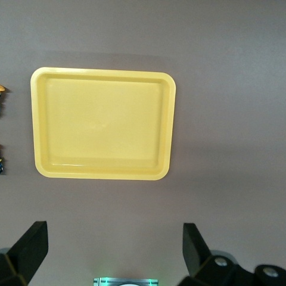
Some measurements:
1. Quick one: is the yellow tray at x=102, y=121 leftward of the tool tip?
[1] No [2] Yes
2
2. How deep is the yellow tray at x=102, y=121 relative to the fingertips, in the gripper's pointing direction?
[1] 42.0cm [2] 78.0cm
1
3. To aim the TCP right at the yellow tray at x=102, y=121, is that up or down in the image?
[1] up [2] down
1
